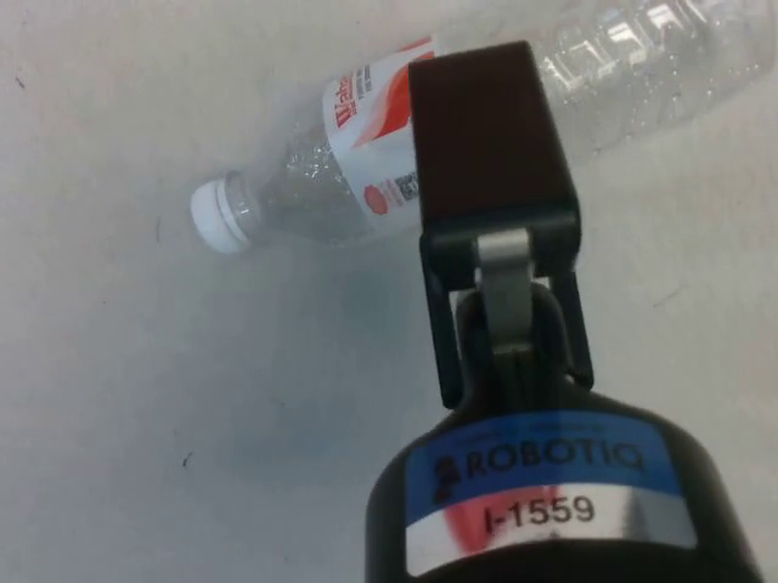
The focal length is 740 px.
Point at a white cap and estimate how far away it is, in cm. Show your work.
Location: (220, 231)
Opposite edges: (204, 185), (230, 253)
Size in pixels = sqrt((230 - 204)**2 + (253 - 185)**2) = 73 px
Actual size ~ 3.0 cm
Depth = focal length * actual size / size in pixels = 740 * 3.0 / 73 = 30.4 cm
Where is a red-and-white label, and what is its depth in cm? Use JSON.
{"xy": [366, 102], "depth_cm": 26.7}
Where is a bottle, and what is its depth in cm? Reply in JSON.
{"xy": [630, 67], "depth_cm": 24.8}
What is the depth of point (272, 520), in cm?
50.9
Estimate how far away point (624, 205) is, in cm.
35.5
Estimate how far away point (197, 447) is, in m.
0.459
